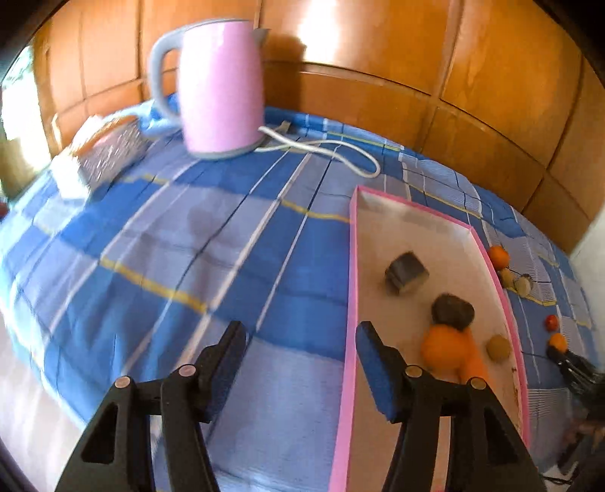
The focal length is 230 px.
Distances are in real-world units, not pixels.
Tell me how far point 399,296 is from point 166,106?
0.438m

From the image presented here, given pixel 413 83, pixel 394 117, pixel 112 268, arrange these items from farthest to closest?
pixel 394 117
pixel 413 83
pixel 112 268

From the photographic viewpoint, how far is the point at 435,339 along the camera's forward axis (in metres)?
0.143

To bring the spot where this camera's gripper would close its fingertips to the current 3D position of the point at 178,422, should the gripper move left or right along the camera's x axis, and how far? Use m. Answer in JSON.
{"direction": "left", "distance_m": 0.035}

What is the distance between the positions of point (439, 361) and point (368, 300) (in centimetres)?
8.0

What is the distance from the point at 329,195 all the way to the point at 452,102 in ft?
1.206

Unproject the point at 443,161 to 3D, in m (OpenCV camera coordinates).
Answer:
(0.327, -0.233, 0.419)

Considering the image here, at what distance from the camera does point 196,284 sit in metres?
0.181

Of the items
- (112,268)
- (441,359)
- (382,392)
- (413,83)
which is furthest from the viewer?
(413,83)

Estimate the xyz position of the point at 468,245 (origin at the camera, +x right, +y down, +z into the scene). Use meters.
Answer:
(0.232, -0.024, 0.259)

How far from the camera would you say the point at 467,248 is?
26.0cm

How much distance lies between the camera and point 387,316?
18.3cm

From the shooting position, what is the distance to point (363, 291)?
0.195 metres

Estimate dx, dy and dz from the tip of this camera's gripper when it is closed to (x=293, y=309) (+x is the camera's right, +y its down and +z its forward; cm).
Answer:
(-0.5, 0.2, 5.4)

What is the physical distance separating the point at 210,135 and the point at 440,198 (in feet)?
1.298

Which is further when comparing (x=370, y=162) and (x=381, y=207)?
(x=370, y=162)

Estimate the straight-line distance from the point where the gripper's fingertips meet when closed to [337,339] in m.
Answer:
0.054

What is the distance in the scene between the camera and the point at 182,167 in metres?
0.309

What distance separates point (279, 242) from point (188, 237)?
9.4cm

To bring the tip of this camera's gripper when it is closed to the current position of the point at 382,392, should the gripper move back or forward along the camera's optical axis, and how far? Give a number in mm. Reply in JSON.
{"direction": "back", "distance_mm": 57}

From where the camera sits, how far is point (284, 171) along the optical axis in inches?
12.34

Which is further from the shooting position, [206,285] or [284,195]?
[284,195]

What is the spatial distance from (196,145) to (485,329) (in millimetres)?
468

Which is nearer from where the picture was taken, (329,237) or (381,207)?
(329,237)

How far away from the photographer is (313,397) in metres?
0.140

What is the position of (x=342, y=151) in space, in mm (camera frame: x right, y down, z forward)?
(76, -204, 383)

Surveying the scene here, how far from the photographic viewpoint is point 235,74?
24.2cm
